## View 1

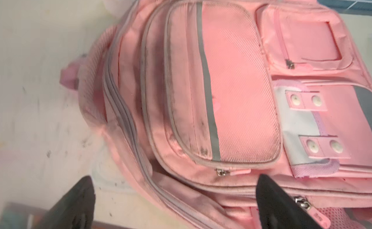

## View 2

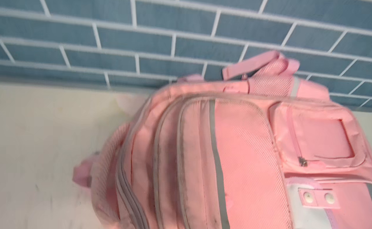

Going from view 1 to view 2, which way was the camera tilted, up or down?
up
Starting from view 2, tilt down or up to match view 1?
down
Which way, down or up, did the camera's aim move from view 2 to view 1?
down
